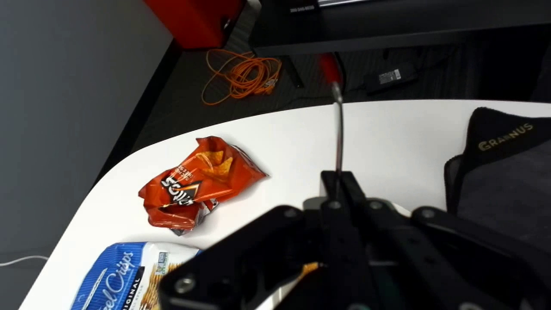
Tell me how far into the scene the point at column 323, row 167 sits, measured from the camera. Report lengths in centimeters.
37.8

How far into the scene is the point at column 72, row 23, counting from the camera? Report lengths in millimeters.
1489

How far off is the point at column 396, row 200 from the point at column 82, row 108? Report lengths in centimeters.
167.8

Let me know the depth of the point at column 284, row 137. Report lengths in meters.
0.422

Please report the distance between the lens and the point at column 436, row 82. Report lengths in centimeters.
119.0

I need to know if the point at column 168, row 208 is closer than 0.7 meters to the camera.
yes

